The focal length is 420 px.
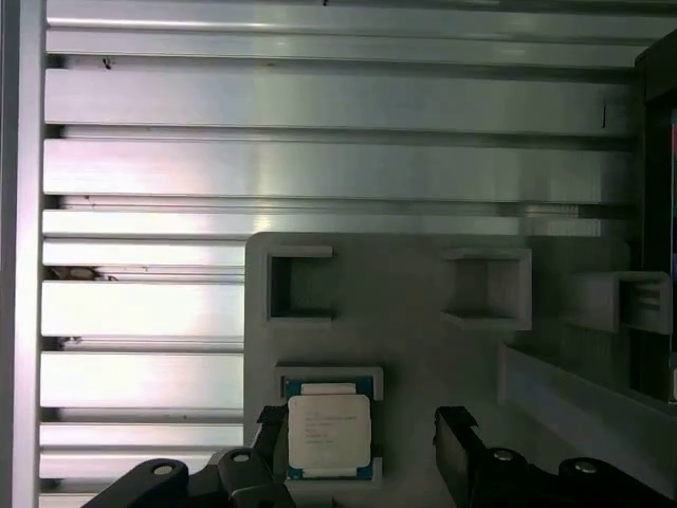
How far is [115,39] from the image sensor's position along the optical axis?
234 millimetres

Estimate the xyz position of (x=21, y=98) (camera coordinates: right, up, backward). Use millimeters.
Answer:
(-178, 90, -232)

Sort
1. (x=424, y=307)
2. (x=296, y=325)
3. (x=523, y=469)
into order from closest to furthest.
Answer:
1. (x=523, y=469)
2. (x=296, y=325)
3. (x=424, y=307)

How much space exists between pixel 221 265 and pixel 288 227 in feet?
0.142

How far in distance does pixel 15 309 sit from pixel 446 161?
0.257 meters

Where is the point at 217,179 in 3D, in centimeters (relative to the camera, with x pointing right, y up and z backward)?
(-6.8, 4.5, -23.5)

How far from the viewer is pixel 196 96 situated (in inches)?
9.23

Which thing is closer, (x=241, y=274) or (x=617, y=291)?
(x=617, y=291)

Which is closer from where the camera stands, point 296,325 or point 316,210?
point 296,325

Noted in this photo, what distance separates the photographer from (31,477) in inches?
9.08

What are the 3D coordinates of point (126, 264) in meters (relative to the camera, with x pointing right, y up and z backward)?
(-0.120, -0.003, -0.235)

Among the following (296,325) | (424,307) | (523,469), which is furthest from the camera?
(424,307)

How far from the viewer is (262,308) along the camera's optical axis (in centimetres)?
19.1

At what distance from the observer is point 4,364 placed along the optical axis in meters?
0.230

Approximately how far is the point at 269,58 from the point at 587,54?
0.184 meters

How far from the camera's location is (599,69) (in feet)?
0.791

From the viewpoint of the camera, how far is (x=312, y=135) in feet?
0.778

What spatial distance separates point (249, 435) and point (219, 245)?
107mm

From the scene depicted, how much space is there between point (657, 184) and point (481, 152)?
0.093 metres

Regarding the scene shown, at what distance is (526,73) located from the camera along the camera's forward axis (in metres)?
0.240

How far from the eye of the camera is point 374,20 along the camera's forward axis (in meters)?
0.238

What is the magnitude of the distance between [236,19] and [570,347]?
265 mm

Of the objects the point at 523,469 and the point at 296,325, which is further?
the point at 296,325
